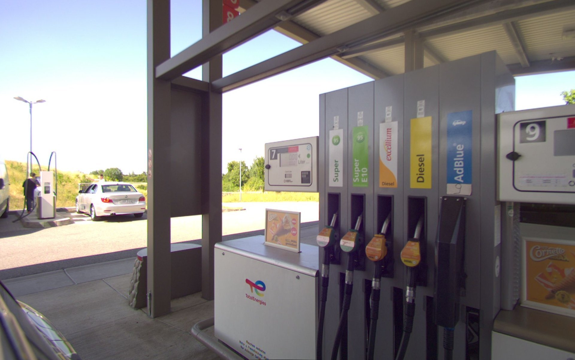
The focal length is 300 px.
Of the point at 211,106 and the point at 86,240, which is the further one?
the point at 86,240

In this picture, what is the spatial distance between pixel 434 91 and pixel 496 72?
248 millimetres

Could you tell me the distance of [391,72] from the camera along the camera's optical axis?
1.39 m

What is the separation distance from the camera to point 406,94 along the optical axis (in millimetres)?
1335

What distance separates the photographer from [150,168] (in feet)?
10.8

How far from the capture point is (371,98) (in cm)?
153

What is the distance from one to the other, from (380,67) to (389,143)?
37 cm

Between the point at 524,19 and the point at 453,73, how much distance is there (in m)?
0.29

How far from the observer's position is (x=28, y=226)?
9885mm

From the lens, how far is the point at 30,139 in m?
14.4

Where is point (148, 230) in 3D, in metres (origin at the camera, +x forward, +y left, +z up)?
(9.57, 4.30, -1.60)

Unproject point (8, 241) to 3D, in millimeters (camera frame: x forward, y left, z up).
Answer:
(7809, 7174, -1589)

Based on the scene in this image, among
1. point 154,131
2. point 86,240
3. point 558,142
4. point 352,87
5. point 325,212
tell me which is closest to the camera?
point 558,142

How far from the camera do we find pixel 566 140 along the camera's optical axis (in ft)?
3.61

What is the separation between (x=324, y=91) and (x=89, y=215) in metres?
13.0

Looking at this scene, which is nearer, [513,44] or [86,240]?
[513,44]

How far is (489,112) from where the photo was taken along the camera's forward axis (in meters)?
1.27

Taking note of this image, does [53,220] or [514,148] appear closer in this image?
[514,148]

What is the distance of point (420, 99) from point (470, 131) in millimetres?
273

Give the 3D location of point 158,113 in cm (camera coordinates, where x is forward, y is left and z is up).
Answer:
(328, 136, 70)

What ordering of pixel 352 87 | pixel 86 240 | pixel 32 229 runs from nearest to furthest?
pixel 352 87 < pixel 86 240 < pixel 32 229

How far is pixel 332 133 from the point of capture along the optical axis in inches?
73.0

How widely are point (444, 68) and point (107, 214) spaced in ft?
40.2
